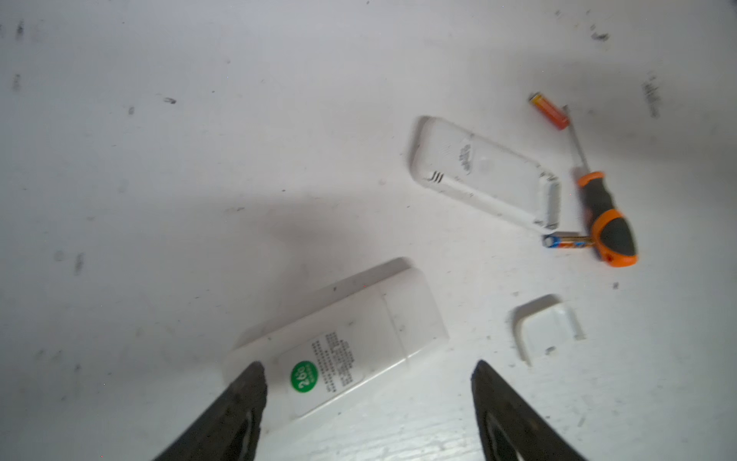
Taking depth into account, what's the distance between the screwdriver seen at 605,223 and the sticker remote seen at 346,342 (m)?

0.234 m

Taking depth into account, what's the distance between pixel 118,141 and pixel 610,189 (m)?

0.410 m

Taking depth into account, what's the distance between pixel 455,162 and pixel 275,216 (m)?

0.139 m

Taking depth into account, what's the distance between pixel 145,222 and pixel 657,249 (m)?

0.428 m

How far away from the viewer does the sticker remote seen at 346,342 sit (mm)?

153 mm

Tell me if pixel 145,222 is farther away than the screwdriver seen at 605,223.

no

